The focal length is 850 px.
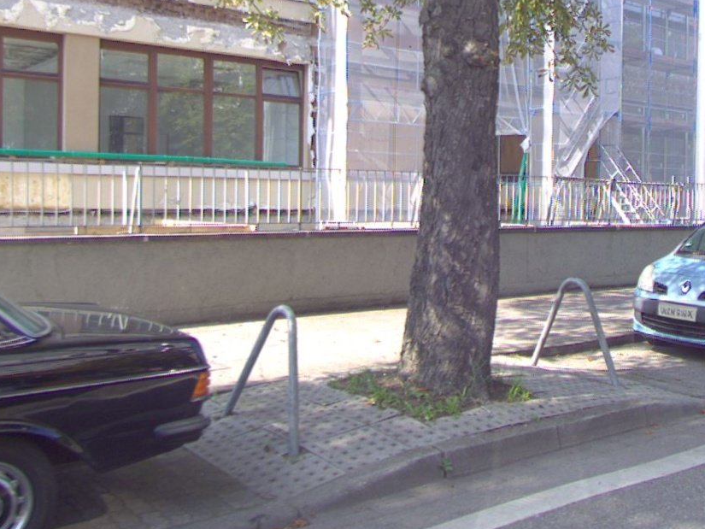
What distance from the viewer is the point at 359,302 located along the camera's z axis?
10742mm

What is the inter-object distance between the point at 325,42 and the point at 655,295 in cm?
1400

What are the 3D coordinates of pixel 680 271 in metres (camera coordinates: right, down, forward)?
(3.46, 0.07, 8.80)

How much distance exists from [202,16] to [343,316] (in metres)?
11.4

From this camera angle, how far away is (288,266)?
398 inches

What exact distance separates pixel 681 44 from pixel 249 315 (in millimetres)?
22116

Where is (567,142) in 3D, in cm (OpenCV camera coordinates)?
(686, -375, 2650)

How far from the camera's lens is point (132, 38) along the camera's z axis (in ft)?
59.3

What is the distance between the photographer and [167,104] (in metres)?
25.6

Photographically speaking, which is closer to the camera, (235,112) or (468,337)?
(468,337)

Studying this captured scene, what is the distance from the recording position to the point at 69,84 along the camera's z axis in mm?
17459

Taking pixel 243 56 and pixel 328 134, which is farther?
pixel 328 134

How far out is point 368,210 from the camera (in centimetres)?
1086

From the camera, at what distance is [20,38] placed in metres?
17.5

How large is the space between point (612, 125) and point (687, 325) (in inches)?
676

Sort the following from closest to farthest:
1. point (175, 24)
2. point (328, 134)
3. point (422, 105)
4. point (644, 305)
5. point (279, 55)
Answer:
point (644, 305) → point (175, 24) → point (279, 55) → point (328, 134) → point (422, 105)

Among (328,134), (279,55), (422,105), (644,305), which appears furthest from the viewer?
(422,105)

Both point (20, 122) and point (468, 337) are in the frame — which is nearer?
point (468, 337)

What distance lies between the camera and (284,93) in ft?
67.7

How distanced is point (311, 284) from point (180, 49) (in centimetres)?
1044

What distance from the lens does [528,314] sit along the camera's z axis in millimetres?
10388

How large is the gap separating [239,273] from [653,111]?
2035 cm

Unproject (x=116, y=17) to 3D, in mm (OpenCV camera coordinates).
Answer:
(-4974, -5025, 17888)
